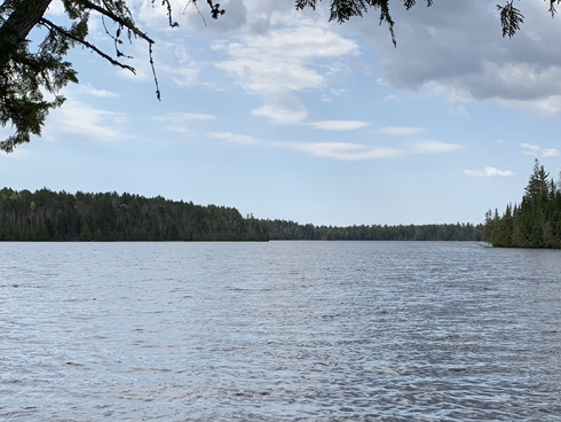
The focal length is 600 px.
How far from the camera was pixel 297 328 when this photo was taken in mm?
27822

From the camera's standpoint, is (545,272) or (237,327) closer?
(237,327)

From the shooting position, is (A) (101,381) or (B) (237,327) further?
(B) (237,327)

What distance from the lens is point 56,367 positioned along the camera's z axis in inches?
749

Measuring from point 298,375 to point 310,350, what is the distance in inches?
169

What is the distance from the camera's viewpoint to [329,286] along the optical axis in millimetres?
53168

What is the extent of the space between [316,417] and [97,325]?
18103mm

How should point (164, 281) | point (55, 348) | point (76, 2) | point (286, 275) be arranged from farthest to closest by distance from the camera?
point (286, 275) > point (164, 281) > point (55, 348) > point (76, 2)

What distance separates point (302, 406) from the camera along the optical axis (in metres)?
14.3

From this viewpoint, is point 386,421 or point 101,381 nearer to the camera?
point 386,421

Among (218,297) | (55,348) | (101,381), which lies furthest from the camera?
(218,297)

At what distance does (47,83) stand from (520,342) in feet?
68.6

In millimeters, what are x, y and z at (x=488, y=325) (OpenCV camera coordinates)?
(9728, 5370, 27857)

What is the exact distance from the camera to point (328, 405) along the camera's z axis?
14364 mm

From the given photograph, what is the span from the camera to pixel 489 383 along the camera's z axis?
16469mm

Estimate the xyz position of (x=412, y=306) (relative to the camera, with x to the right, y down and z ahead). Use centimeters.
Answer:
(797, 581, 3595)

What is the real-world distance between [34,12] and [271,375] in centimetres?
1438

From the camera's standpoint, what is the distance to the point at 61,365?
19366 mm

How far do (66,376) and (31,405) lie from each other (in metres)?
3.21

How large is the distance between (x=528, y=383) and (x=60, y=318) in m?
23.5

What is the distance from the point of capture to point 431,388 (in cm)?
1607

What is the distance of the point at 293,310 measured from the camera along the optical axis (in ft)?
115

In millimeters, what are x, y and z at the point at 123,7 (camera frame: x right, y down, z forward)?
(-1803, -2311, 7102)
